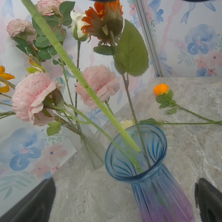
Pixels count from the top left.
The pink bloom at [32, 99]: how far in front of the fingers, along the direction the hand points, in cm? The pink bloom at [32, 99] is 12.0 cm ahead.
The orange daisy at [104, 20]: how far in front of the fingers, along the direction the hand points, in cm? The orange daisy at [104, 20] is 24.1 cm ahead.
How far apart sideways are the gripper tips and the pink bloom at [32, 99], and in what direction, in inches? Maybe 4.8 in left.
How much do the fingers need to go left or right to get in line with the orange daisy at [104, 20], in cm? Roughly 3.3 cm left.
